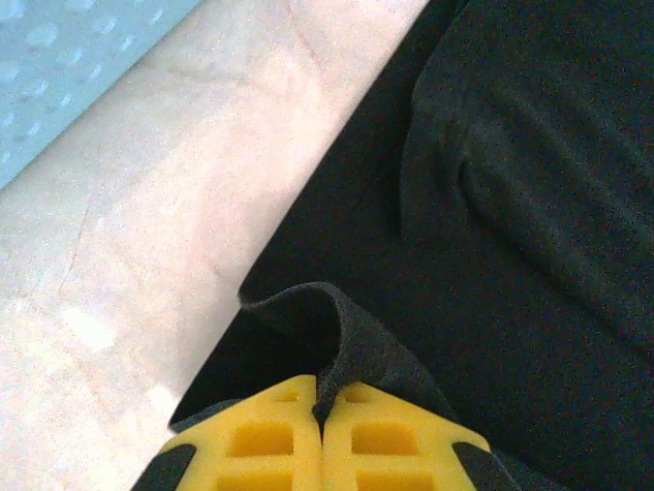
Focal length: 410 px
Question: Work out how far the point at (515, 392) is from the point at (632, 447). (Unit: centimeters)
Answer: ~7 cm

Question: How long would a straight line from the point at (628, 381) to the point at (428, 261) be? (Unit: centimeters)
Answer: ~12 cm

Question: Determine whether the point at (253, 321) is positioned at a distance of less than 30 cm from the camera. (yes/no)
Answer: yes

